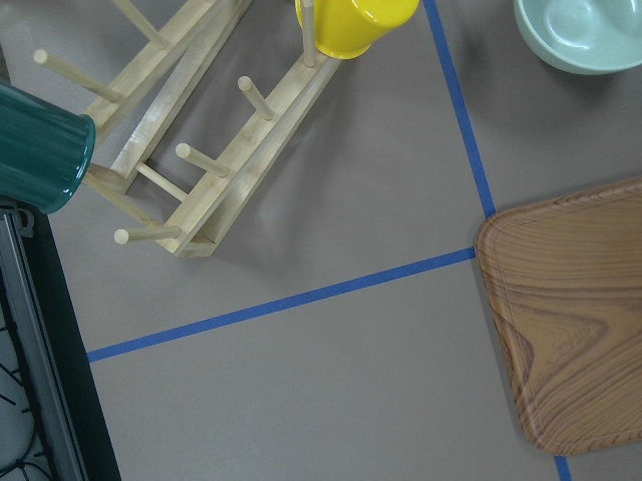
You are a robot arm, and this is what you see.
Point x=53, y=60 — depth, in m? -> Approximately 0.279 m.
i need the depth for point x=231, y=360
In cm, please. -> Maybe 43.1 cm.
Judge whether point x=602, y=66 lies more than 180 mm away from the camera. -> Yes
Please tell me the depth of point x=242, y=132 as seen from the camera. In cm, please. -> 35.6 cm.
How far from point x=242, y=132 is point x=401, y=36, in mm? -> roughly 177 mm
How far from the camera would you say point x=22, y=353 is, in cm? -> Maybe 123.1 cm.
